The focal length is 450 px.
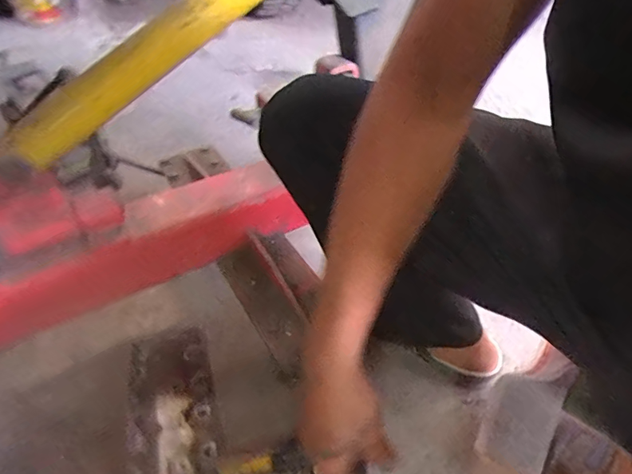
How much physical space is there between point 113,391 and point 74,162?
1.138 feet

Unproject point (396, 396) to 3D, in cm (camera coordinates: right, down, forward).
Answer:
(12.1, 23.5, 66.3)

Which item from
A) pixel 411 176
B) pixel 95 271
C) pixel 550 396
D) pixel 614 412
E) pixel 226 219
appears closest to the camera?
pixel 411 176

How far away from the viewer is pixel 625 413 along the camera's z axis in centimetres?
39.5

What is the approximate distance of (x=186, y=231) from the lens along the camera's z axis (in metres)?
0.66

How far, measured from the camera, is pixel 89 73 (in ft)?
1.74

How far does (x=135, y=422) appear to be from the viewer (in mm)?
616

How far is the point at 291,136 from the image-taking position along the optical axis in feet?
1.64

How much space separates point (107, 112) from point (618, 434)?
0.63 m

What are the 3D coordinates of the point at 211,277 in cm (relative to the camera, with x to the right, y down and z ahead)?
(-17.2, 6.7, 77.6)

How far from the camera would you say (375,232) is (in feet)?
1.14

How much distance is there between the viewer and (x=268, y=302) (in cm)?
64.1

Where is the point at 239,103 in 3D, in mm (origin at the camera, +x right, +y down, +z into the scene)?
(-230, -411, 1389)

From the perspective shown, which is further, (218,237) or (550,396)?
(218,237)

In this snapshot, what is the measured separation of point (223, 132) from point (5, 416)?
33.62 inches

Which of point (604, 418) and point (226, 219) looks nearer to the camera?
point (604, 418)

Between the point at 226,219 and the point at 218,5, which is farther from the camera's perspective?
the point at 226,219

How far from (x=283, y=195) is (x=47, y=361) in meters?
0.42

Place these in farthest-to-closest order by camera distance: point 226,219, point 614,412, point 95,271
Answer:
point 226,219
point 95,271
point 614,412

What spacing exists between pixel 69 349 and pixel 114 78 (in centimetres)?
42.7

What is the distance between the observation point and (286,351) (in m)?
0.59

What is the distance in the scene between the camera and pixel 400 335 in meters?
0.60

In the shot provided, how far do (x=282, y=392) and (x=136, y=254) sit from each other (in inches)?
11.15
